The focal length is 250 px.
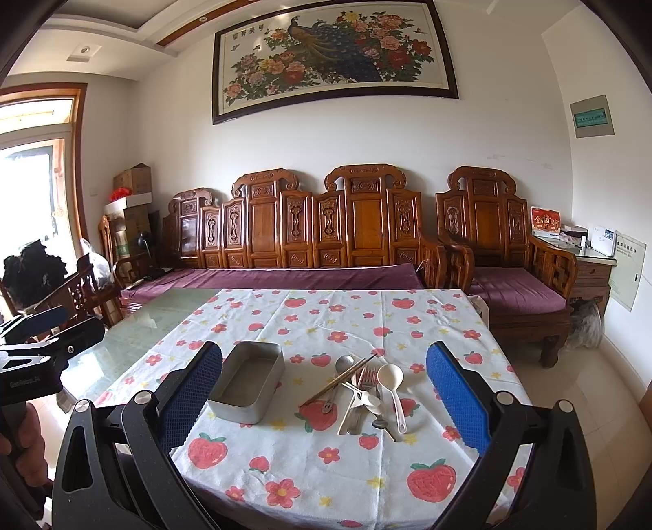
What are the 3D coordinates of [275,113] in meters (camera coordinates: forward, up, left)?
(1.488, 1.147, 0.349)

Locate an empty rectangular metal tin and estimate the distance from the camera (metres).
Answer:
(249, 383), 0.512 metres

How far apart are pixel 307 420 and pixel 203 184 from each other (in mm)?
1939

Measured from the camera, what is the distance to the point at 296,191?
1.60 meters

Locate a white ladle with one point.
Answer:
(392,385)

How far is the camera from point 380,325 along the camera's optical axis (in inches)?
28.07

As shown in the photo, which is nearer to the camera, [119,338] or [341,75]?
[119,338]

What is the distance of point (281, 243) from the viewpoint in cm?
166.7

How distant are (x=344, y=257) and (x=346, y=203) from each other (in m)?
0.34

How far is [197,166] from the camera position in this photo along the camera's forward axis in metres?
1.73

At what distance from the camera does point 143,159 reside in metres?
1.80

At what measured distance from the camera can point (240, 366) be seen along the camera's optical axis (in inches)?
22.39

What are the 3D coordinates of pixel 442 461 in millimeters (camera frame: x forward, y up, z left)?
(288, -300, -191)

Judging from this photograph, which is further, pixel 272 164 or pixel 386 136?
pixel 272 164

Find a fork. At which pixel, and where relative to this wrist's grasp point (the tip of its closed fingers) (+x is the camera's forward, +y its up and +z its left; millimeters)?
(367,377), offset (383, -188, -93)

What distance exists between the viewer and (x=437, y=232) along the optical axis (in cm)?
146.5

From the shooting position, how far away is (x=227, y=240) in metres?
1.76

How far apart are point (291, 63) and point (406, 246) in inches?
60.64

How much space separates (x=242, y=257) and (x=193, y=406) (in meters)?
1.76

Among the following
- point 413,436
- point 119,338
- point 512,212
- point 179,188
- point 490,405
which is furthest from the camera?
point 179,188
